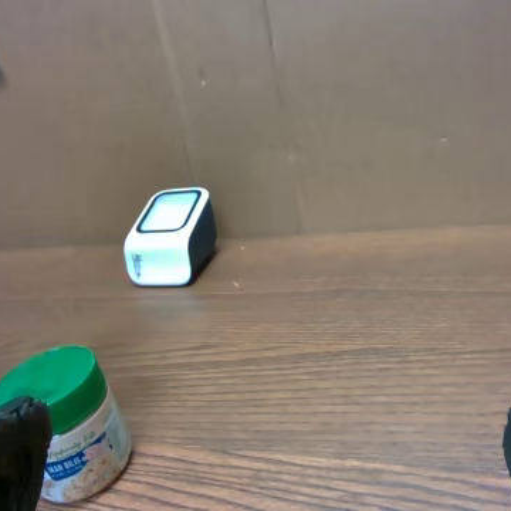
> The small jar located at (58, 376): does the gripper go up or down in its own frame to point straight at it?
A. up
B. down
B
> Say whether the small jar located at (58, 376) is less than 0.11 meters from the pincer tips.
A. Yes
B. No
B
